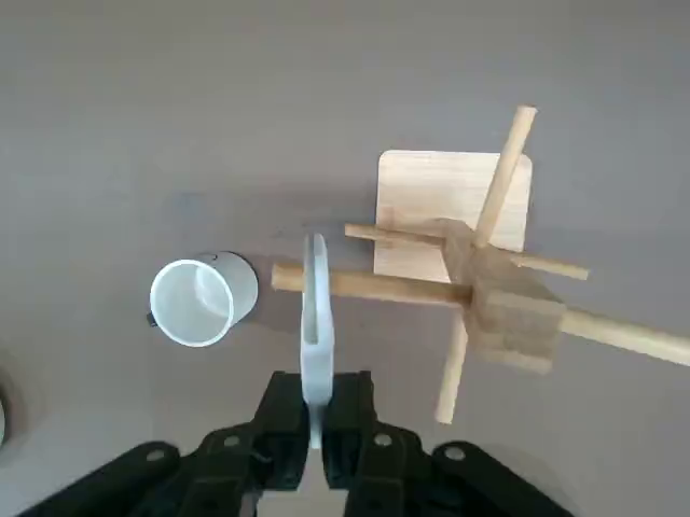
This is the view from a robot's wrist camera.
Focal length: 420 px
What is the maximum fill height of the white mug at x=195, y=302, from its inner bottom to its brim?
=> 8 cm
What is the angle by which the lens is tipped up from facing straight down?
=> 14 degrees
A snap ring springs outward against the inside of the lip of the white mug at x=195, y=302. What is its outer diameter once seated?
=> 9 cm
